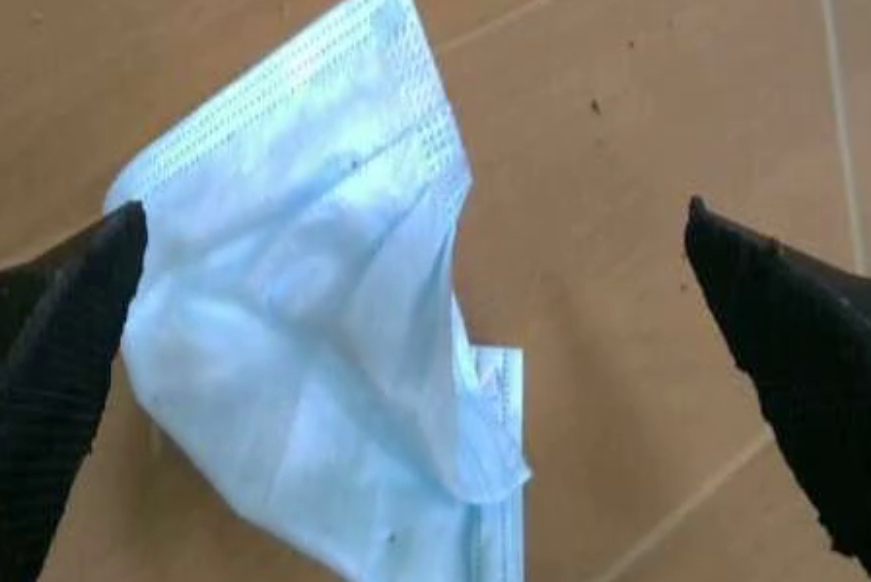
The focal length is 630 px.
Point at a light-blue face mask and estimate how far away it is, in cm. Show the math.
Location: (300, 353)
Edges: (135, 389), (453, 299)
Size in pixels = sqrt((453 - 135)**2 + (389 - 299)**2) = 330 px
Real size ~ 8.5 cm
Distance = focal length * real size / size in pixels = 630 * 8.5 / 330 = 16.2 cm
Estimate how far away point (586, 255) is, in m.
0.22
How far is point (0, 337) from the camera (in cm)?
8.0
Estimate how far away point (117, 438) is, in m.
0.18
